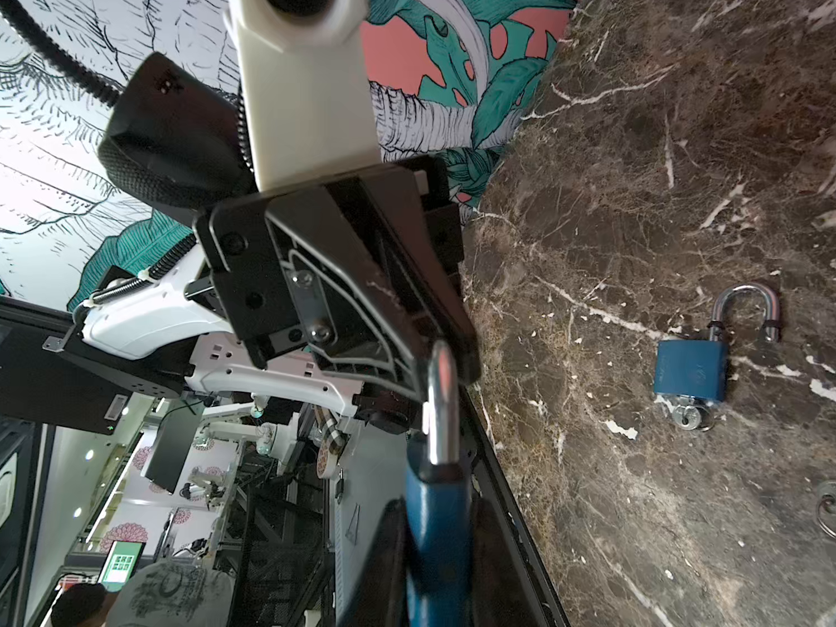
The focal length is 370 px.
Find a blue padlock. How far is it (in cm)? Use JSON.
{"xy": [433, 525], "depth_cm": 7.1}
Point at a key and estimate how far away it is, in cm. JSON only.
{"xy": [689, 417], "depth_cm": 26.6}
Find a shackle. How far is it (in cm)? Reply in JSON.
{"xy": [441, 416], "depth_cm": 7.5}
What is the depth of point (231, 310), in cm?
14.0
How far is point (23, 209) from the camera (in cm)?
58.2
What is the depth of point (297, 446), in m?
1.30
